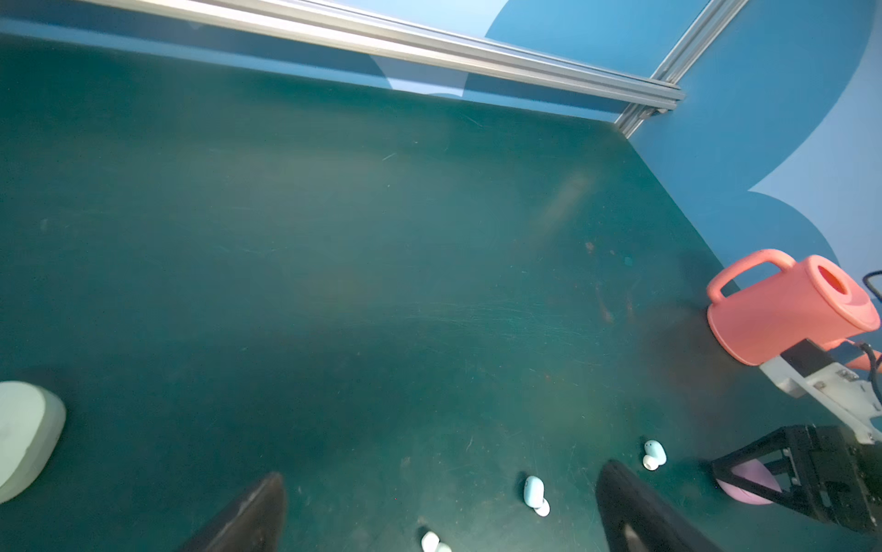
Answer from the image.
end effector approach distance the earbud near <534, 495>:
10 cm.
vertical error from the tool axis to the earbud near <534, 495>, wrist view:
Down 16 cm.
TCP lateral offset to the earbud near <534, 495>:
Right 8 cm.
